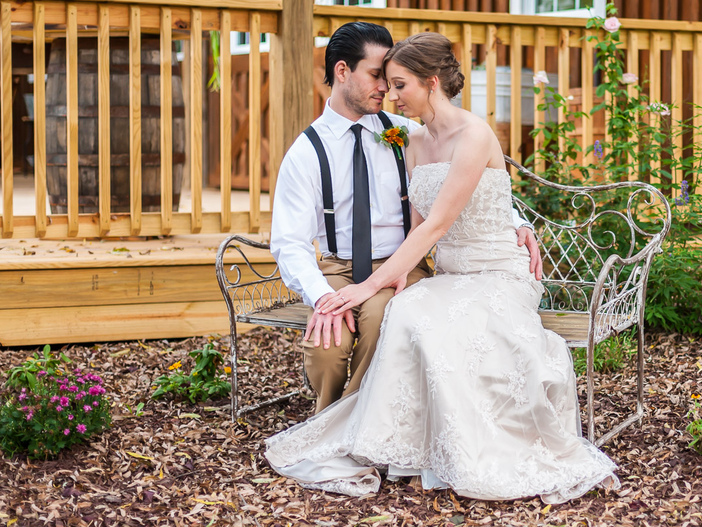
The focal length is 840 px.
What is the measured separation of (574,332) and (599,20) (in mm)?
2486

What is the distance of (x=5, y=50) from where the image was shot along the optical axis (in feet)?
13.1

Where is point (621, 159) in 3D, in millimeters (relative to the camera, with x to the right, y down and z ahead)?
(1531, -591, 4764)

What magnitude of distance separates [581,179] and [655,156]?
1.67 ft

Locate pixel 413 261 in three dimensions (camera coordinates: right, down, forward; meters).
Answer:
(0.22, -0.01, 2.89)

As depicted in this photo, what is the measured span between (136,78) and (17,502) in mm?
2416

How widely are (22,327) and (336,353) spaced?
206 cm

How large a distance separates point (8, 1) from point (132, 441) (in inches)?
90.3

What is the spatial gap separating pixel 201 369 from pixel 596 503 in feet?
5.86

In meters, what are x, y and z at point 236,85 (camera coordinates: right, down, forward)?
(-1.19, -1.84, 8.64)

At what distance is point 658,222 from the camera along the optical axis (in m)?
4.62

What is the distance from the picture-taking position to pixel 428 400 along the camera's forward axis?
2618 millimetres

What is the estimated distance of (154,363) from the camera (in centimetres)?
407

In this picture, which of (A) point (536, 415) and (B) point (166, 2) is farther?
(B) point (166, 2)

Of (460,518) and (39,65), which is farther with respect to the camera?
(39,65)

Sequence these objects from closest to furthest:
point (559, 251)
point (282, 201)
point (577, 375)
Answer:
point (282, 201), point (577, 375), point (559, 251)

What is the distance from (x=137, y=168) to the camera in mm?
4347

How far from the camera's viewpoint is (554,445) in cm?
266

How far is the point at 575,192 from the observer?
360cm

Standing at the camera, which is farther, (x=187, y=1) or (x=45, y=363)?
(x=187, y=1)

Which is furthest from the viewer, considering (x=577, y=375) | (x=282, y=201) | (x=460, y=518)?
(x=577, y=375)

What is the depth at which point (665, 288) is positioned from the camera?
13.7ft

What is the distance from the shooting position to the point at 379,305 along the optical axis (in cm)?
290
